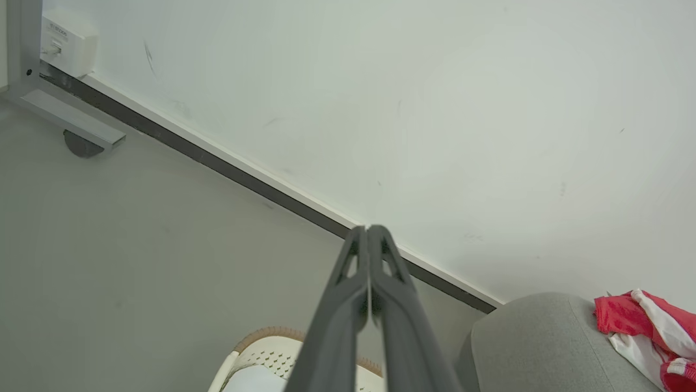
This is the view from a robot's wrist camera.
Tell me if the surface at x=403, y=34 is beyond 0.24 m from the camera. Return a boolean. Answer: True
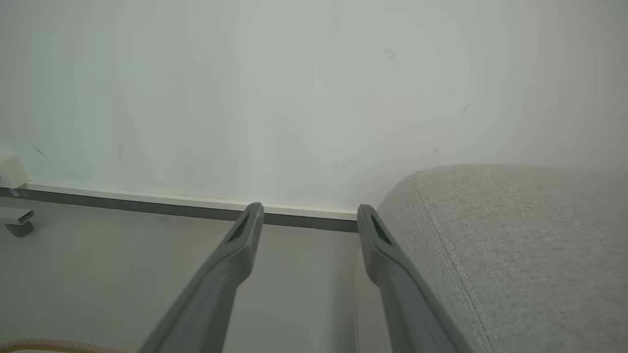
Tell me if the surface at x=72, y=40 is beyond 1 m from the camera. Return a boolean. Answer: False
